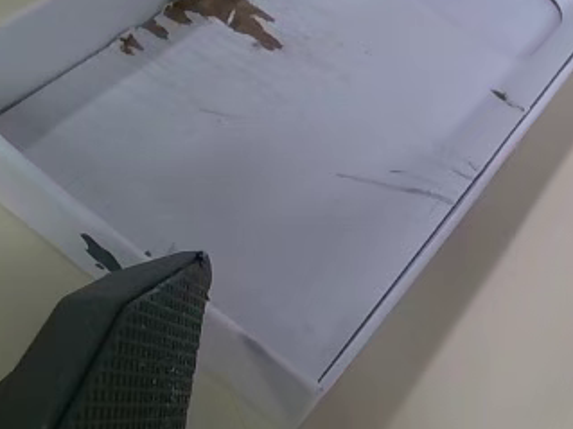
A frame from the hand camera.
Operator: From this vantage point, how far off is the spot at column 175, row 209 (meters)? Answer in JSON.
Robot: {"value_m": 0.17}
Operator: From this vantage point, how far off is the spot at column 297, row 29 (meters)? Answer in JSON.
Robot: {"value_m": 0.20}
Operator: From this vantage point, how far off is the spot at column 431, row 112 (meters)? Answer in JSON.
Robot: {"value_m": 0.20}
